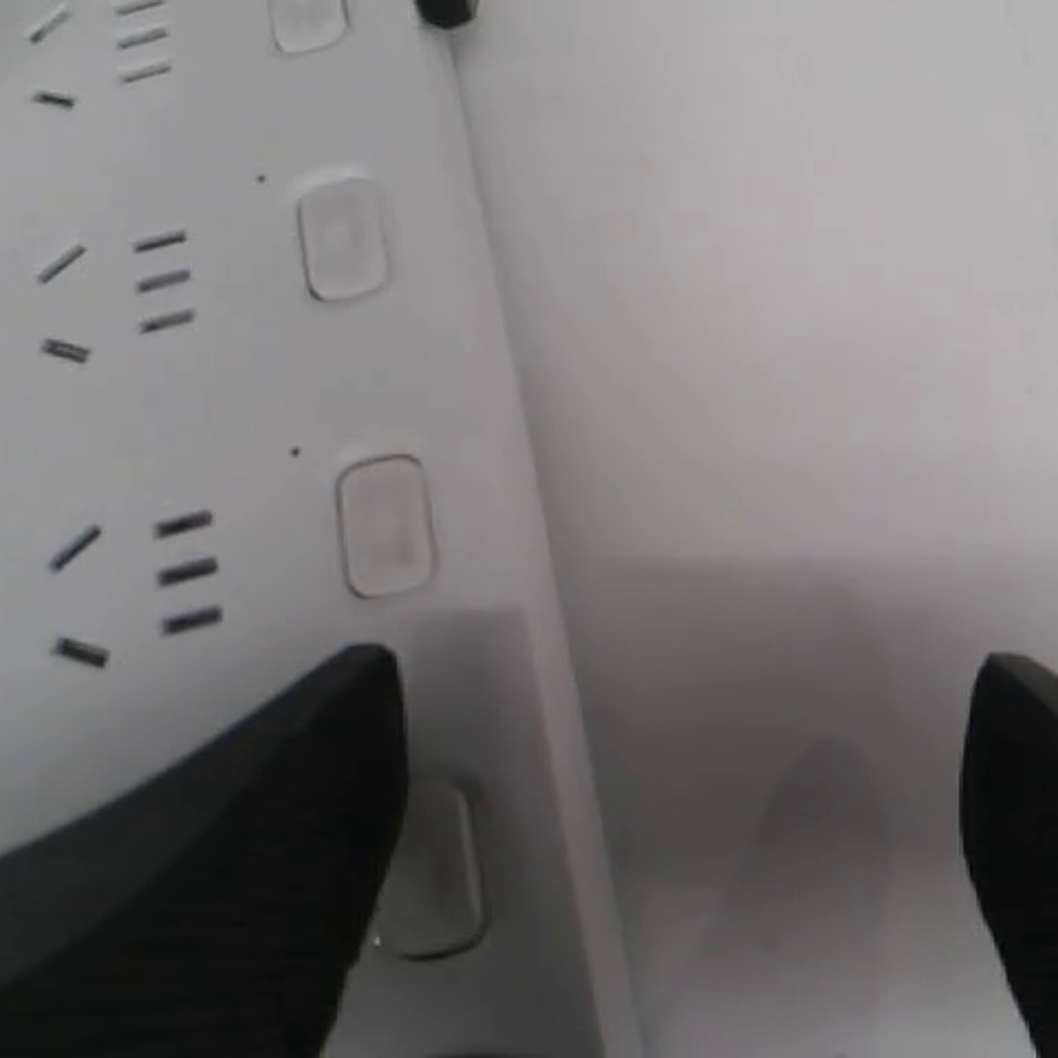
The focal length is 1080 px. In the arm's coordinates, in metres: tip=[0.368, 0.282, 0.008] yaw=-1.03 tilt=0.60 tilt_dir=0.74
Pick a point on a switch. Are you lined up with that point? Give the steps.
Switch: pixel (433, 871)
Going straight down, the gripper lands at: (702, 779)
Offset right in the picture ≈ -0.027 m
Offset up in the picture ≈ -0.010 m
Picture right, in the arm's axes = (cos(yaw), sin(yaw)) = (cos(-1.03), sin(-1.03)) = (0.515, -0.857)
Picture up, in the arm's axes = (-sin(yaw), cos(yaw)) = (0.857, 0.515)
Move = offset right * picture right + offset up * picture up = -0.027 * (0.515, -0.857) + (-0.010) * (0.857, 0.515) = (-0.022, 0.018) m
Target = tip + move = (0.368, 0.282) + (-0.022, 0.018) = (0.346, 0.300) m
Length of the move = sqrt((-0.022)^2 + 0.018^2) = 0.028 m
Lined up (within 0.02 m)? 0.028 >= 0.02, so no
